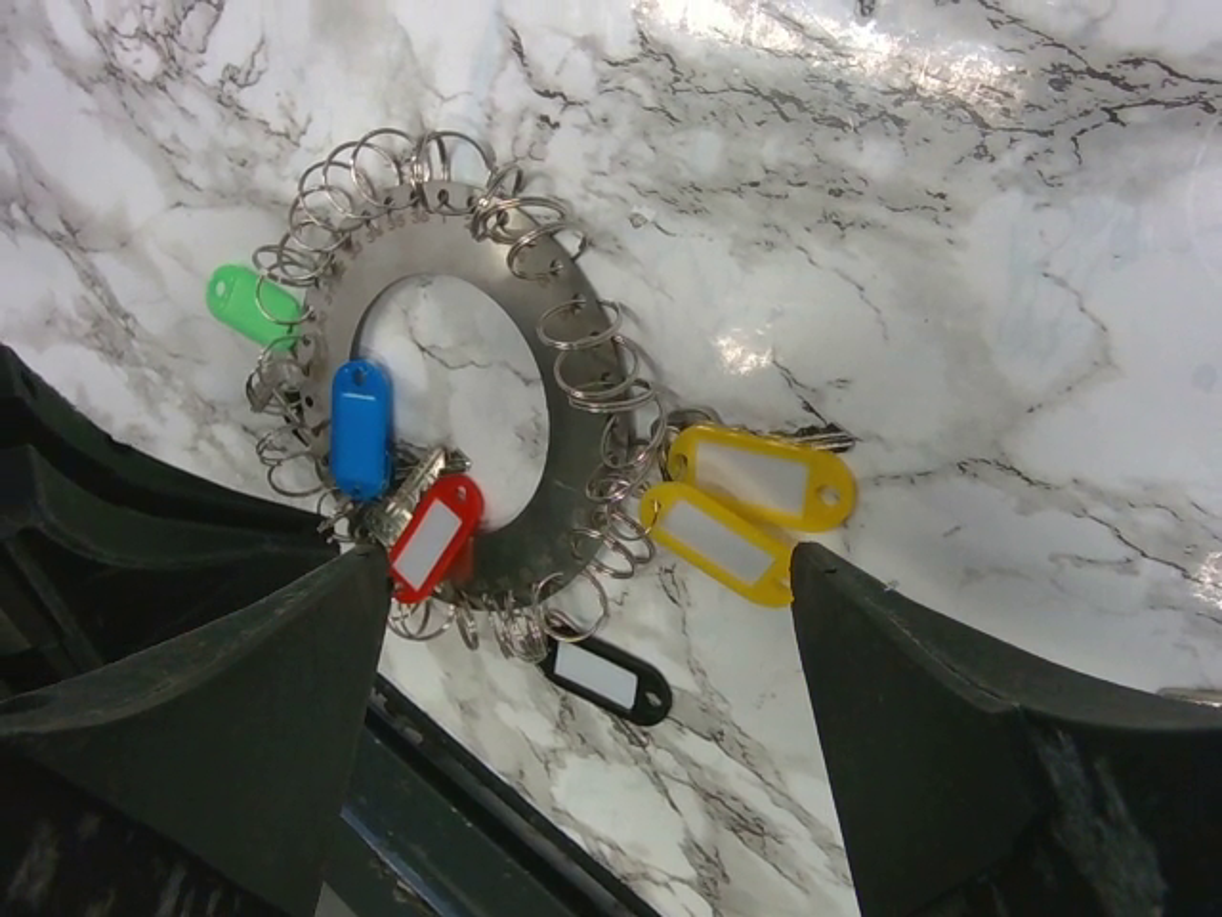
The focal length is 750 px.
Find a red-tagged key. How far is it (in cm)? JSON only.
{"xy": [443, 524], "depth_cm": 25.3}
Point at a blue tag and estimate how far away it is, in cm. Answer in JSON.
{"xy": [363, 383], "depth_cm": 25.8}
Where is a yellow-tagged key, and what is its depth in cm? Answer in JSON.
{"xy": [701, 530], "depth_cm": 19.5}
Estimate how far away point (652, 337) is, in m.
0.200
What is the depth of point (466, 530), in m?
0.249
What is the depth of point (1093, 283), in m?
0.145
